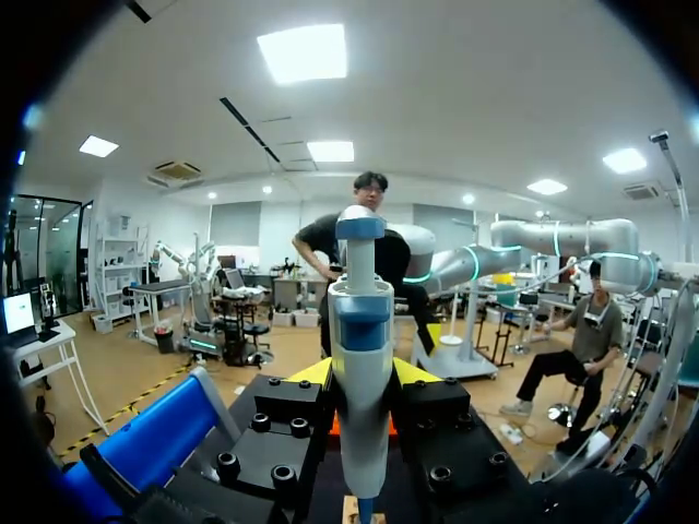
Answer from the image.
the surface at <201, 393> depth: 0.7 feet
camera-to-surface at <423, 199> distance: 16.0 feet
farther from lens, the surface at <525, 391> or the surface at <332, 127>: The surface at <332, 127>
depth reading for the surface at <393, 175>: 11.9 feet
